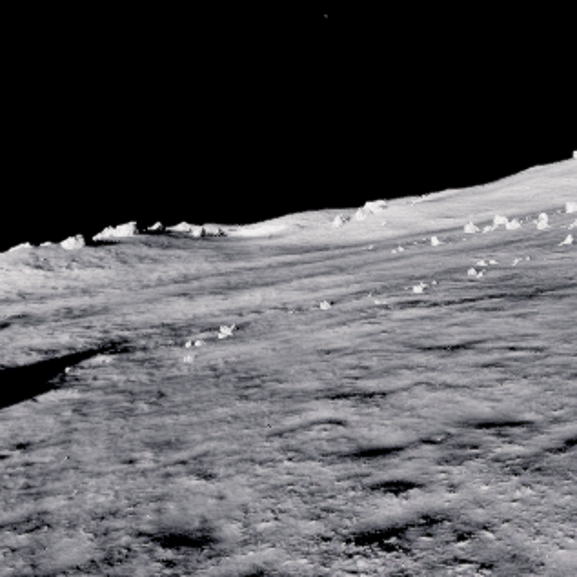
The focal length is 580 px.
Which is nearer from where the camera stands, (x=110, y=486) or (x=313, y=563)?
(x=313, y=563)

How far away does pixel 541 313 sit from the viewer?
14268 millimetres

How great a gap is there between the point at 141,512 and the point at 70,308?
43.3m

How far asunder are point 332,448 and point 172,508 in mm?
2202

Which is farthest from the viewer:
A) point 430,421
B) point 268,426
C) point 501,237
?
point 501,237

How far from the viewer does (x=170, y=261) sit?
83168 millimetres

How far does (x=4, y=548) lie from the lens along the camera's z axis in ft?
26.7

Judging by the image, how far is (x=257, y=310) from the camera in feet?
95.9

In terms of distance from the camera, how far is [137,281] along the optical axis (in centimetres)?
6598

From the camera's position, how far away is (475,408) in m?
8.68

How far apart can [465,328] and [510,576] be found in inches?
408

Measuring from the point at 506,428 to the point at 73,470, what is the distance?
7264 millimetres

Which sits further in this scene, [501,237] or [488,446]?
[501,237]

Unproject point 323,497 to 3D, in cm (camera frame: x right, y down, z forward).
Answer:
(46, 241, 707)

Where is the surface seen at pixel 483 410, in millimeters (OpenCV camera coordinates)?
(2932, 1806, 8524)

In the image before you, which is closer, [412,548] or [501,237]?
[412,548]

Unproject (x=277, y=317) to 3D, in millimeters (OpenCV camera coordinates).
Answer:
(-278, 1157, 25228)

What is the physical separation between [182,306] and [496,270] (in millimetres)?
19142

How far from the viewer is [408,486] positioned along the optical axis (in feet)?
22.2

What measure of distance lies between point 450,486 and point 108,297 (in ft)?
164

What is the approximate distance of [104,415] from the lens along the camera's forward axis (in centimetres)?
1453

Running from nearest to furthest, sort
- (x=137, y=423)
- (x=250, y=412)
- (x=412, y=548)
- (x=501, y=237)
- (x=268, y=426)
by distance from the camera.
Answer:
(x=412, y=548) < (x=268, y=426) < (x=250, y=412) < (x=137, y=423) < (x=501, y=237)

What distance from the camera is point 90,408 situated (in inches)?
618
